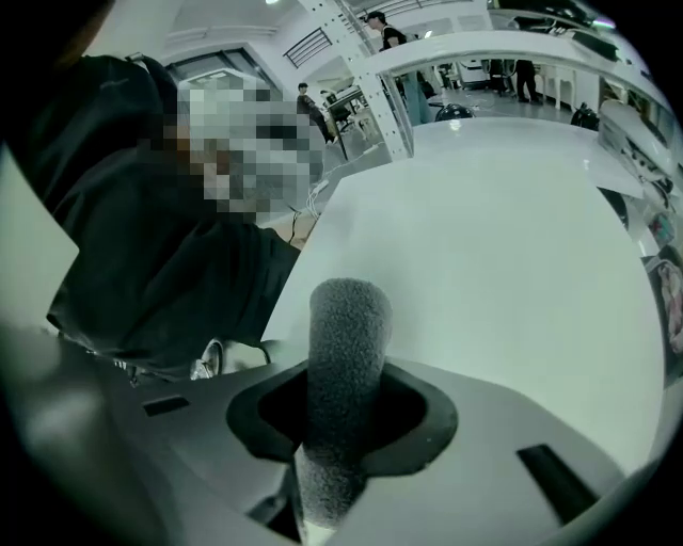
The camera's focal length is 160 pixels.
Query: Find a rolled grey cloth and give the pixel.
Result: (346, 342)
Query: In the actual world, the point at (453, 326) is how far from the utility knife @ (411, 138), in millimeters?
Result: I can't answer that: there isn't a utility knife in the photo.
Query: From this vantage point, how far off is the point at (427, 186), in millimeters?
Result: 269mm.
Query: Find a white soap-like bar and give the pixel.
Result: There isn't a white soap-like bar in this view.
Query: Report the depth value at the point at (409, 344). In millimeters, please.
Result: 159mm.
